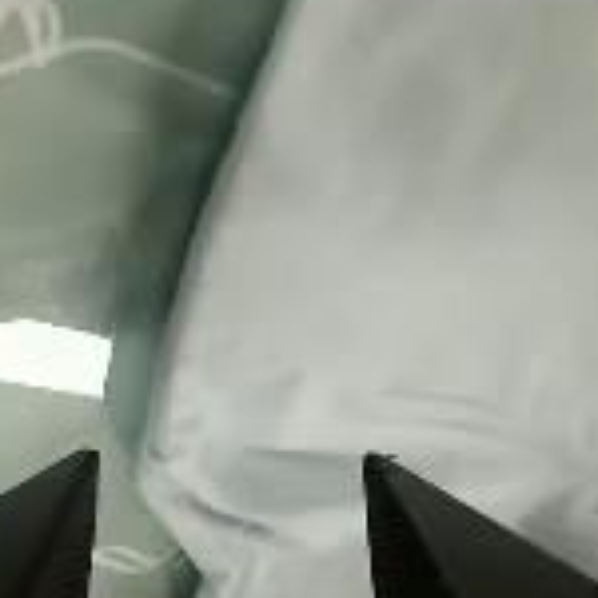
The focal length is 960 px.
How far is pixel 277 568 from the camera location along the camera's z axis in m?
0.288

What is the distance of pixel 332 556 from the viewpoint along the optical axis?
0.299 m

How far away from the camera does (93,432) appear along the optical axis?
0.730 ft

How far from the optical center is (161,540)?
0.260m

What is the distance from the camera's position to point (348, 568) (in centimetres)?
31.0

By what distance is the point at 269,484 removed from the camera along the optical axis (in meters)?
0.262

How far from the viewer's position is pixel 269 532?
10.79 inches

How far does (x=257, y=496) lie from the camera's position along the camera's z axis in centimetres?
26.1
